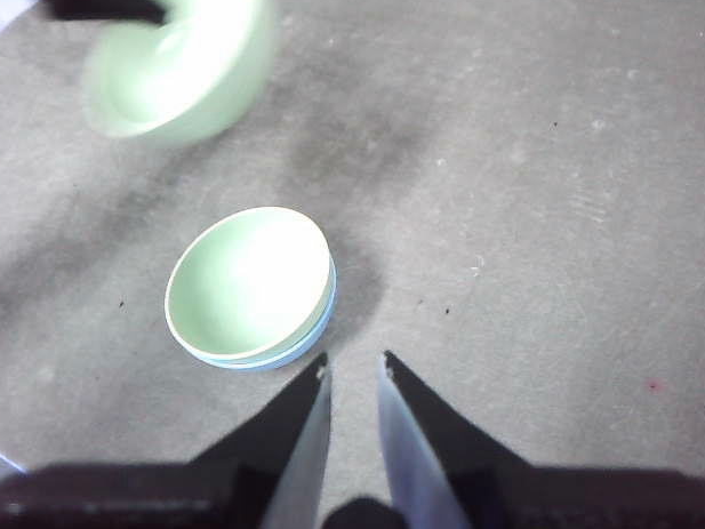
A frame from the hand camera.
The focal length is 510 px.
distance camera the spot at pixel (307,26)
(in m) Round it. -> around 0.67 meters
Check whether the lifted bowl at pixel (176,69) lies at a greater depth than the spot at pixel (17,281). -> no
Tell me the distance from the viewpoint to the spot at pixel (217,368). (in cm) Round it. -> around 44 centimeters
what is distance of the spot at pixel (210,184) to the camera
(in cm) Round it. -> around 55 centimeters
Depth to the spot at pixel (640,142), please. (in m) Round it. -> around 0.49 meters
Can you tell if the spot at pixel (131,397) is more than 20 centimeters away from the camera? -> yes
